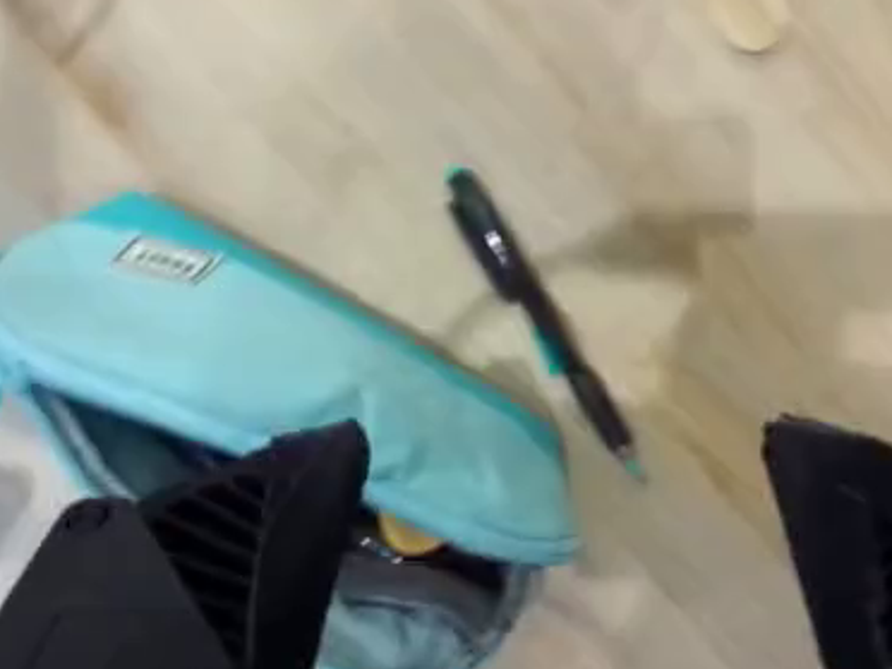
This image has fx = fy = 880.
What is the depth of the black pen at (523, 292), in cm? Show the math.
Physical size ≈ 14.1 cm
Opposite edges: (451, 176), (636, 473)
Apparent size = √((636 - 451)² + (473 - 176)²) = 350 px
Distance = focal length · physical size / apparent size = 880 · 14.1 / 350 = 35.5 cm
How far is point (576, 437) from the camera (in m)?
0.36
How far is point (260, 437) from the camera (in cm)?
26.7
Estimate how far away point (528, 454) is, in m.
0.32
